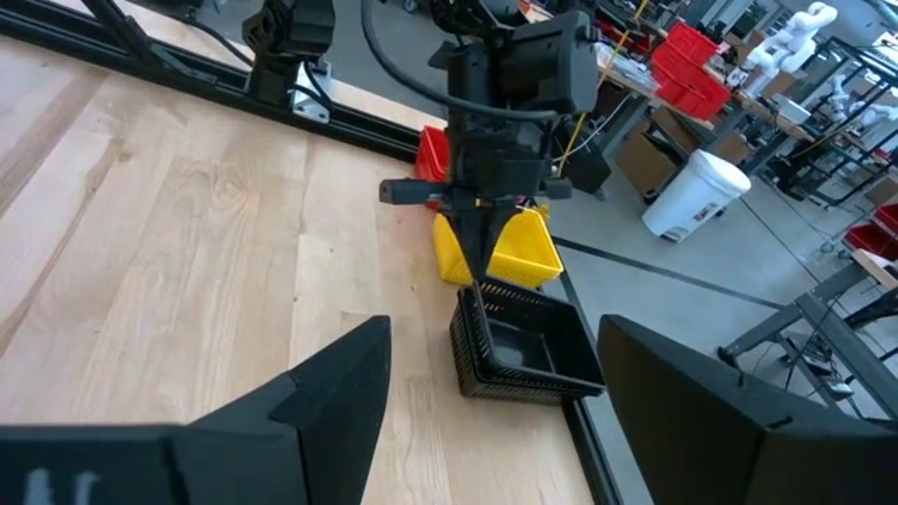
(1) Report fingertip-to-black basket located at (x=553, y=378) range.
Solution: about 35.2 centimetres
(2) Which way is the yellow basket located at (x=525, y=264) from the gripper, left or right?
Solution: right
